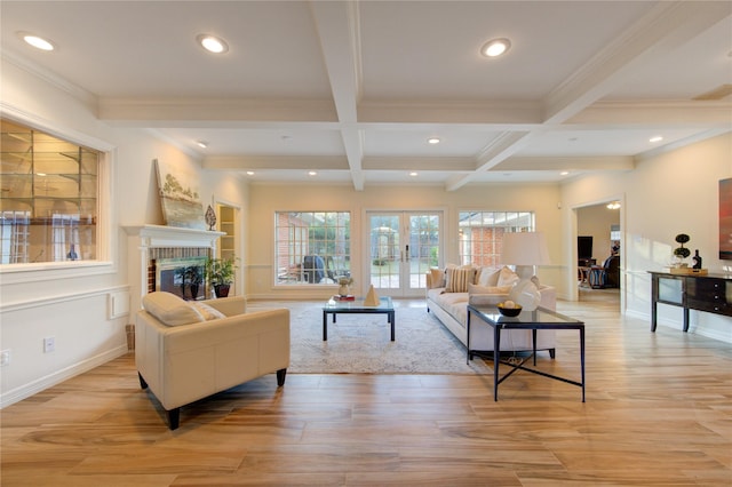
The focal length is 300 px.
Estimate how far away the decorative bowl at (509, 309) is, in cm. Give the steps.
Opposite edges: (497, 307), (522, 309)
Real span ≈ 19.9 cm
Span in the image = √((522 - 497)² + (309 - 307)²) = 25 px
Distance = focal length × real span / span in the image = 300 × 19.9 / 25 = 238.8 cm
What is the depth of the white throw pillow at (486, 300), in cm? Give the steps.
Opposite edges: (468, 299), (508, 299)
Real span ≈ 38.9 cm
Span in the image = 508 - 468 = 40 px
Distance = focal length × real span / span in the image = 300 × 38.9 / 40 = 291.8 cm
